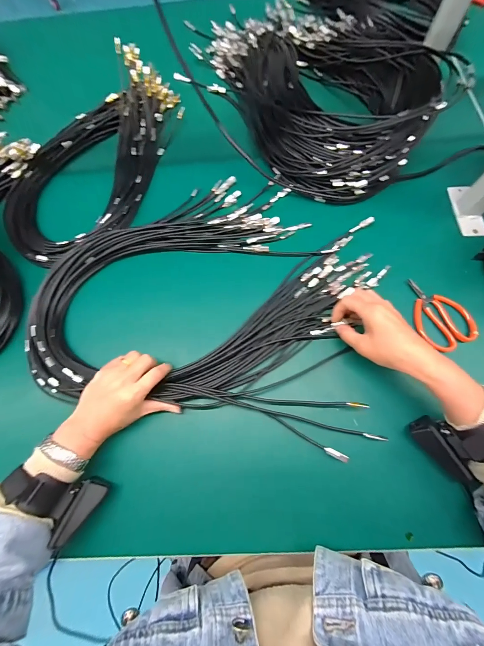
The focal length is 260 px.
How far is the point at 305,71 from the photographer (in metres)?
0.58

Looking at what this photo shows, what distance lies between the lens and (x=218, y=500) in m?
0.38

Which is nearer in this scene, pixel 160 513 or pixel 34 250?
pixel 160 513

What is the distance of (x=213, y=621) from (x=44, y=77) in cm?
103.8

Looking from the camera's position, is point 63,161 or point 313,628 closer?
point 313,628

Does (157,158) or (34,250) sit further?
(157,158)

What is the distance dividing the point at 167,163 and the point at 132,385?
0.44m

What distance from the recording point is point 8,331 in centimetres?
41.3

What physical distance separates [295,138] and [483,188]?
29.8 cm

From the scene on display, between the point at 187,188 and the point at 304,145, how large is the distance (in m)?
0.22

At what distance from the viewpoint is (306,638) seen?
199mm

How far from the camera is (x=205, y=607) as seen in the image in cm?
22.8

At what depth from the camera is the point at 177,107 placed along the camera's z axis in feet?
1.82

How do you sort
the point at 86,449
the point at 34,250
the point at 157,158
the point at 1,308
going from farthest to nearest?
1. the point at 157,158
2. the point at 34,250
3. the point at 1,308
4. the point at 86,449

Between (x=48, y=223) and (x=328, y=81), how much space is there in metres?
0.65

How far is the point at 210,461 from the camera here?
0.40 meters

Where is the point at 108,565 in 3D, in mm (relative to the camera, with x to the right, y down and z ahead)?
(-254, 460, 497)

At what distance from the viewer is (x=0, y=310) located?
16.28 inches

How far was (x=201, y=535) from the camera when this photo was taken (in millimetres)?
367

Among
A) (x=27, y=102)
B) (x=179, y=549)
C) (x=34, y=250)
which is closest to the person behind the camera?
(x=179, y=549)

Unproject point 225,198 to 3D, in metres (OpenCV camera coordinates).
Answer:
(-0.029, -0.223, 0.471)

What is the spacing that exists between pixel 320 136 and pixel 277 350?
1.138 feet

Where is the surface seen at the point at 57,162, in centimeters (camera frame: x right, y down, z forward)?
(-37.5, -32.5, 53.0)
